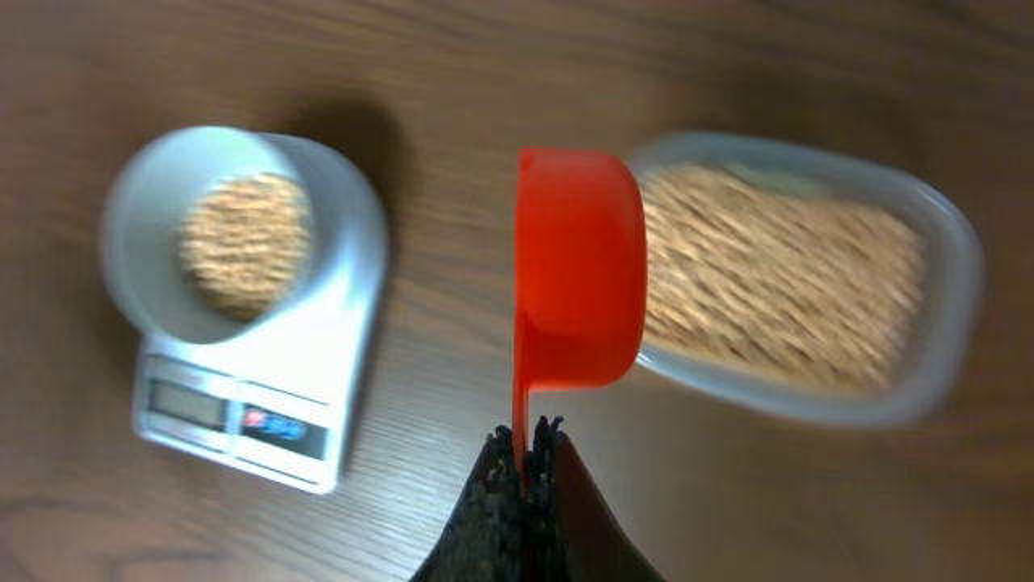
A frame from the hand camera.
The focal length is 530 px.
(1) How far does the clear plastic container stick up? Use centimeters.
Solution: 7.3
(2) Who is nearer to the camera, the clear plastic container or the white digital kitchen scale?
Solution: clear plastic container
